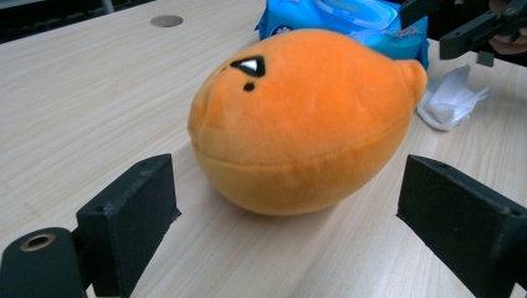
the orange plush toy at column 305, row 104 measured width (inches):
4.4
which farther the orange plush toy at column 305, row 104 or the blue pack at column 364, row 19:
blue pack
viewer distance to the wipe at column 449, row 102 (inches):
11.0
